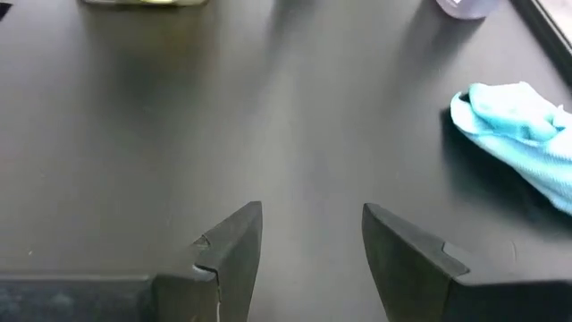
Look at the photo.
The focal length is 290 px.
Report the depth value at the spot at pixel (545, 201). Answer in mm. approximately 303 mm
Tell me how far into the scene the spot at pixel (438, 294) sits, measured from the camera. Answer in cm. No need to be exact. approximately 6 cm
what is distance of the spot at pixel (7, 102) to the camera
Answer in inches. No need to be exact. approximately 10 in
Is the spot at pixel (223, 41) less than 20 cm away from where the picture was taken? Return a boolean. false
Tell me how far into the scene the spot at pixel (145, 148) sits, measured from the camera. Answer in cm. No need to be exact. approximately 25 cm
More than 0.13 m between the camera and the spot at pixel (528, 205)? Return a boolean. true
